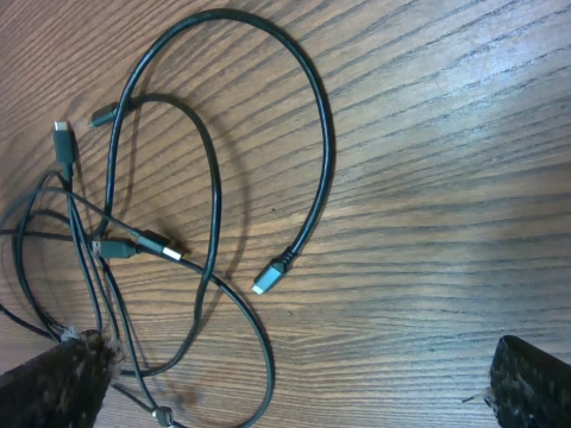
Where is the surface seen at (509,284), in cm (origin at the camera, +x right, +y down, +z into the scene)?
(9.9, 3.1, 16.4)

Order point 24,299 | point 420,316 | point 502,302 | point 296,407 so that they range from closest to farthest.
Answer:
point 502,302, point 420,316, point 296,407, point 24,299

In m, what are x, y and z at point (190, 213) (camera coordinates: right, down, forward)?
(-0.061, 0.000, 0.254)

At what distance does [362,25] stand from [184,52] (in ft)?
0.352

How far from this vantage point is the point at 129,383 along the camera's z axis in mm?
346

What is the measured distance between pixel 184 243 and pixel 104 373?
0.176 metres

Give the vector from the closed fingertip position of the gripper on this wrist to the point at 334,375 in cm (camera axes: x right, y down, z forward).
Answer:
(2.4, 6.1, 13.1)

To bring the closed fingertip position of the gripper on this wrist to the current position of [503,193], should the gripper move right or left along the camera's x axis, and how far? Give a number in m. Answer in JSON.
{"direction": "right", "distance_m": 0.086}

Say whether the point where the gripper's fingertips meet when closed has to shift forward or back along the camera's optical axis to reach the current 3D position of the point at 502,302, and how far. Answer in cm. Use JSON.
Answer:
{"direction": "forward", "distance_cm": 7.2}

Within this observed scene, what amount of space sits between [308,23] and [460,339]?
0.168 metres

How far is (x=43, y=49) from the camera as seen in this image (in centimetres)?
29.1

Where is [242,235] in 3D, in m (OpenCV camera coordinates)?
(-0.026, 0.013, 0.236)

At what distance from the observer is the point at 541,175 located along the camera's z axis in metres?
0.147

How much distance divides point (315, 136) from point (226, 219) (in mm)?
81

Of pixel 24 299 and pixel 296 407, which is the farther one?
pixel 24 299

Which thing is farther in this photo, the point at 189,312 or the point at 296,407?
the point at 189,312

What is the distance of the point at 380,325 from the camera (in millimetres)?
202

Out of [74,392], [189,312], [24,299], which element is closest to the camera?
[74,392]

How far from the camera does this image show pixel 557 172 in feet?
0.474

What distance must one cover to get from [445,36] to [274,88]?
8.6cm

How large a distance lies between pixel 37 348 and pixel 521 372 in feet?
1.575

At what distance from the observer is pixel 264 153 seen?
21.3 centimetres

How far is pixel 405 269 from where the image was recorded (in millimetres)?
187

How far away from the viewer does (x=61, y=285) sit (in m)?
0.364

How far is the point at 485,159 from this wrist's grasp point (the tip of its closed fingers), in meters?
0.115

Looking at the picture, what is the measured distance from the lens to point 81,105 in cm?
28.4

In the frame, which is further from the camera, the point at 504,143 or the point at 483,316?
the point at 483,316
